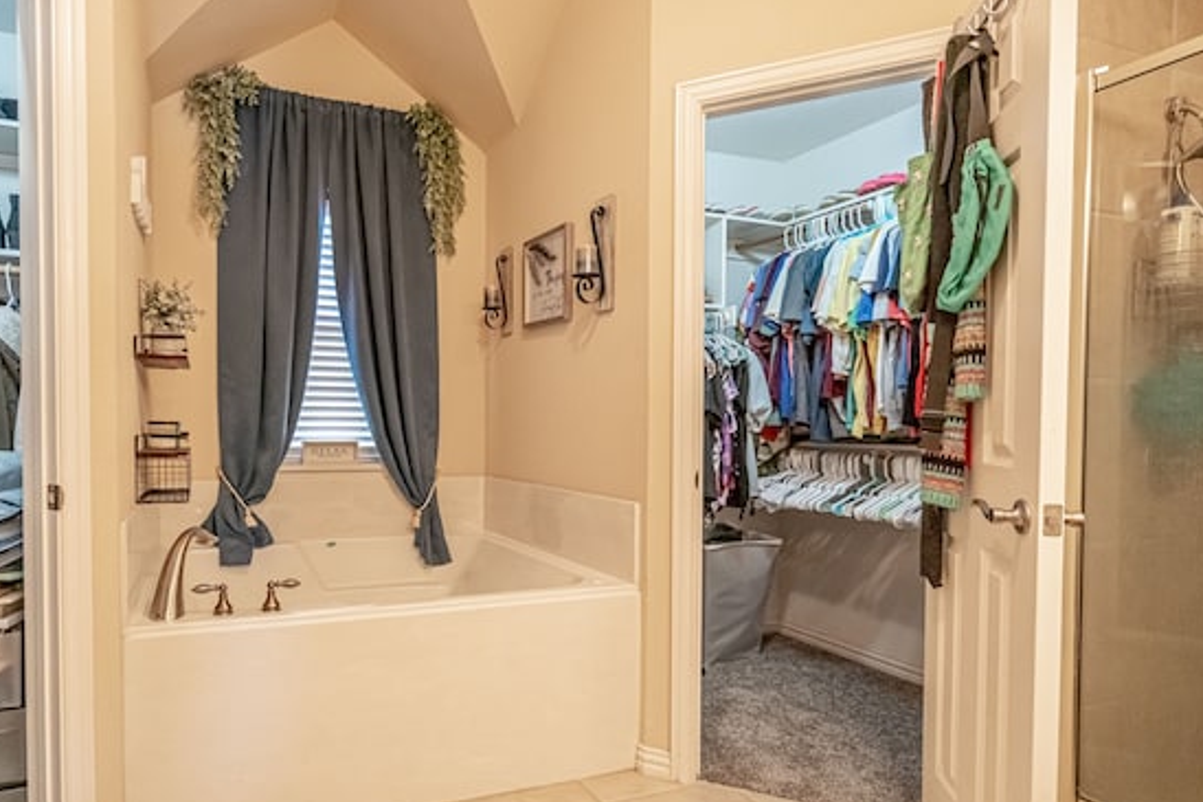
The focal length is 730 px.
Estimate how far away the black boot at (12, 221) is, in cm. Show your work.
Edges: (12, 193), (12, 249)
Physical size ≈ 19.6 cm
Size in the image = 249 - 193 = 56 px
Distance = focal length * physical size / size in the image = 730 * 19.6 / 56 = 255.5 cm
